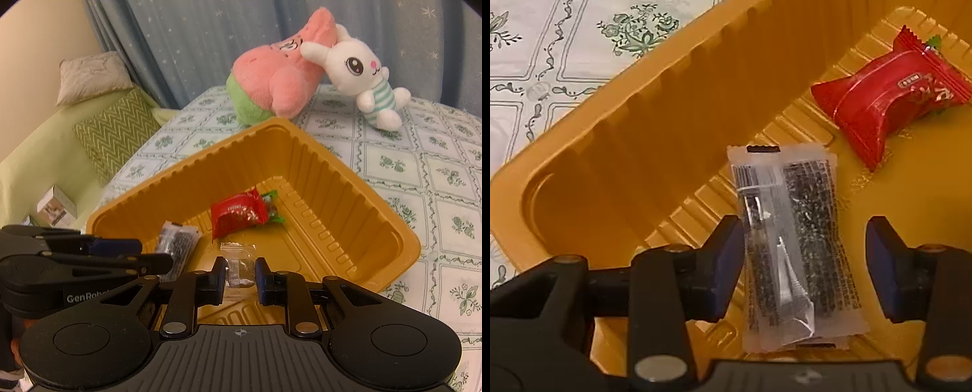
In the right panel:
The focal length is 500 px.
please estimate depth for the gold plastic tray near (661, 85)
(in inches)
about 7.0 in

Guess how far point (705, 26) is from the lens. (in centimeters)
about 18.4 cm

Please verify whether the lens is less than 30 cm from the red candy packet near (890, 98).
yep

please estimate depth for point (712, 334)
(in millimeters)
about 199 mm

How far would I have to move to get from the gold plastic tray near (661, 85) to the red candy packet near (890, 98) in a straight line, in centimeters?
about 10.0 cm

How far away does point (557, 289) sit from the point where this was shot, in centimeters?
about 8.8 cm

